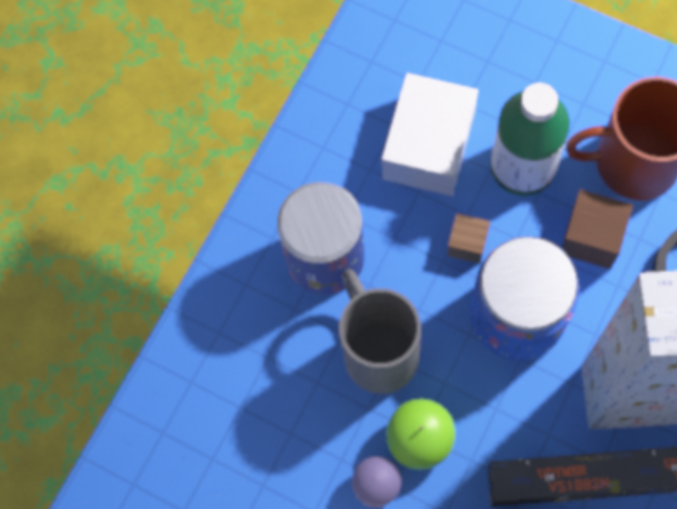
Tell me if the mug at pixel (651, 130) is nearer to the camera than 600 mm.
No.
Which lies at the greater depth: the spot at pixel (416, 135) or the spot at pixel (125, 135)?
The spot at pixel (125, 135).
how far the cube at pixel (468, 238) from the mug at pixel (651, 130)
219 mm.
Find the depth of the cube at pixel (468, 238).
1162 mm.
